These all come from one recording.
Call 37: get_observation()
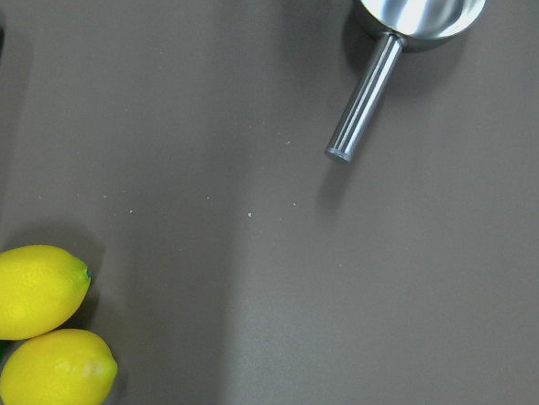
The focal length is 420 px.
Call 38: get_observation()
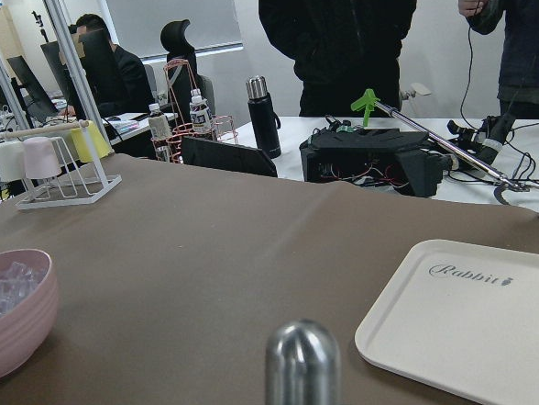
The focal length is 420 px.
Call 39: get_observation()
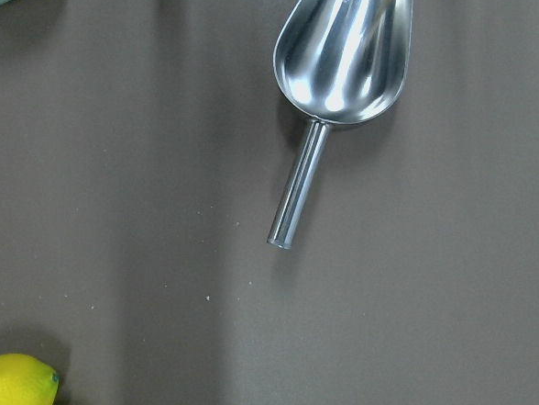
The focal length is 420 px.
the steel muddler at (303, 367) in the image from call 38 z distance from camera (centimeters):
13.1
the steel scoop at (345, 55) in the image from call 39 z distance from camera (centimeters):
32.4
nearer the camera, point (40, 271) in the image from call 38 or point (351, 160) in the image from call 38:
point (40, 271) in the image from call 38
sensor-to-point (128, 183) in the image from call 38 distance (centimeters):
104.2
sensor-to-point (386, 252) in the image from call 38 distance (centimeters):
57.1
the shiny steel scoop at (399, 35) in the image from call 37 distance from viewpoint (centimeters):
28.9
